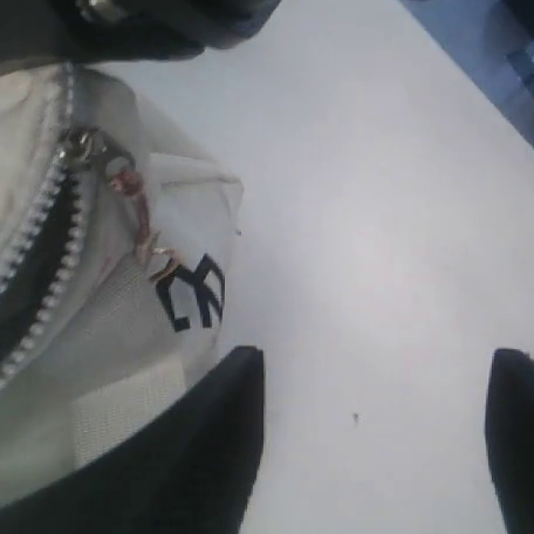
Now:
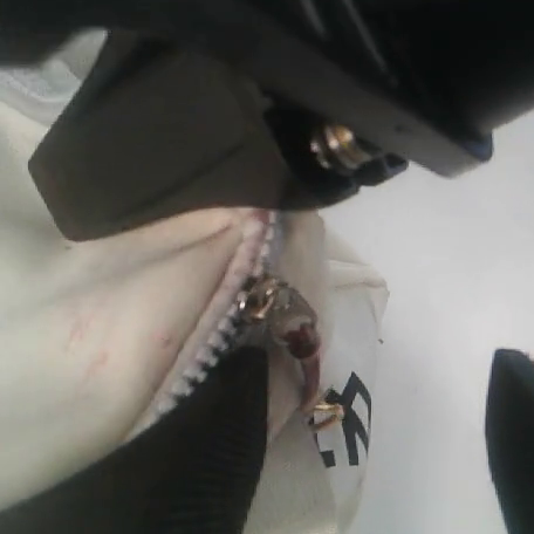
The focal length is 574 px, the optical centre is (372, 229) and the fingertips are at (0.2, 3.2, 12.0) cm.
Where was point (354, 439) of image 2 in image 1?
[207, 306]
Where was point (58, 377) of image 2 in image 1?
out of view
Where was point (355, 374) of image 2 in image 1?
[208, 255]
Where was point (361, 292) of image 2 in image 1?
[213, 186]
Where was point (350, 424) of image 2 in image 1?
[203, 294]
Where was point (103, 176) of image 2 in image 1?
out of view
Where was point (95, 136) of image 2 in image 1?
out of view
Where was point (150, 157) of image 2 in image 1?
out of view
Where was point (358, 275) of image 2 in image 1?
[210, 171]
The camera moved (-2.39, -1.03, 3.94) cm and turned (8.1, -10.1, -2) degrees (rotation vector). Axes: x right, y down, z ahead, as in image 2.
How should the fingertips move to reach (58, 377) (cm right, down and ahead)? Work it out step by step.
In image 1: out of view, so can't triangulate
Depth by eye ≈ 11.6 cm
Right of the camera = (x − centre x) × depth ÷ focal length = (58 − 372) × 11.6 ÷ 574 = -6.3 cm
Down from the camera = (y − centre y) × depth ÷ focal length = (377 − 229) × 11.6 ÷ 574 = 3.0 cm
Offset = (right, down, depth) − fingertips = (-6.3, 3.0, 11.6) − (0.2, 3.2, 12.0) = (-6.5, -0.2, -0.4) cm
Between the fingers? no
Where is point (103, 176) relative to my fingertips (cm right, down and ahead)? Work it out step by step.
In image 1: out of view, so can't triangulate
Depth by eye ≈ 10.8 cm
Right of the camera = (x − centre x) × depth ÷ focal length = (103 − 372) × 10.8 ÷ 574 = -5.1 cm
Down from the camera = (y − centre y) × depth ÷ focal length = (176 − 229) × 10.8 ÷ 574 = -1.0 cm
Offset = (right, down, depth) − fingertips = (-5.1, -1.0, 10.8) − (0.2, 3.2, 12.0) = (-5.3, -4.2, -1.2) cm
Between the fingers? no
